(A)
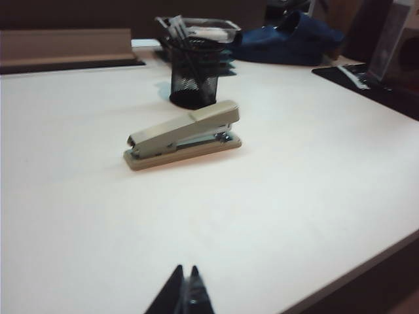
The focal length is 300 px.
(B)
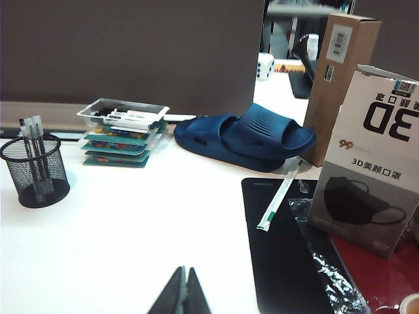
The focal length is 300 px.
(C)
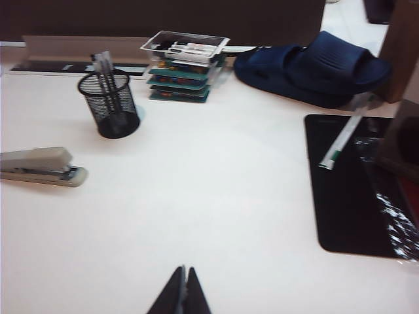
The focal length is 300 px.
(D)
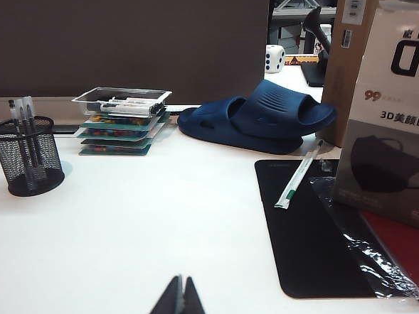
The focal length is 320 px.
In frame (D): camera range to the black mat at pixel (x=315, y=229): 41.5 centimeters.
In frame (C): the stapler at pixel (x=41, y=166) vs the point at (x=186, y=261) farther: The stapler at pixel (x=41, y=166).
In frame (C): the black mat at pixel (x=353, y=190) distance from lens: 44.5 centimeters.
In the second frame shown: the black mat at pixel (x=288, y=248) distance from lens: 44.6 centimeters.
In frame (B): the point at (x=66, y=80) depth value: 75.9 centimeters.
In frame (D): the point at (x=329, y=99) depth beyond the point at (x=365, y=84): 24.7 centimeters.
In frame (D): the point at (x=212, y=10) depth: 69.8 centimeters.
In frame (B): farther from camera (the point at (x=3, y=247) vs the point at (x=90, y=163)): The point at (x=90, y=163).
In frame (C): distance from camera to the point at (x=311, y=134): 53.8 centimeters.
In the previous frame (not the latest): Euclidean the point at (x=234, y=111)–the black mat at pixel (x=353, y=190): 27.1 centimeters.
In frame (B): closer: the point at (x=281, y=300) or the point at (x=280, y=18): The point at (x=281, y=300).
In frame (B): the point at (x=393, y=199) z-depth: 38.5 centimeters.
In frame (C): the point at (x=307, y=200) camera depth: 44.0 centimeters.
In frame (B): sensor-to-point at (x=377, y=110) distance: 36.0 centimeters.
